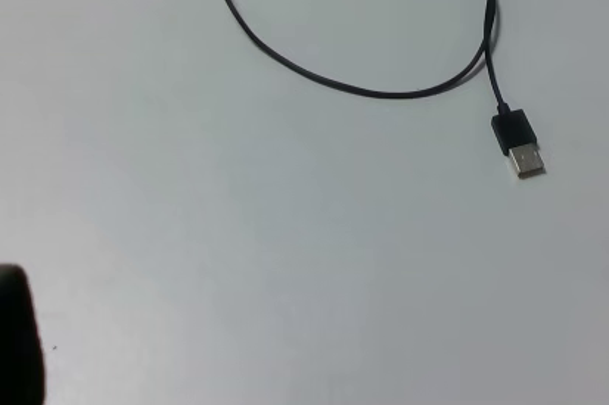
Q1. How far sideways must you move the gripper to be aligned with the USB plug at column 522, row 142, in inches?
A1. Roughly 2.5 inches to the right for the USB plug at column 522, row 142.

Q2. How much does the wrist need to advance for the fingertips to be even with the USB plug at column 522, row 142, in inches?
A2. That'd be 9.7 inches.

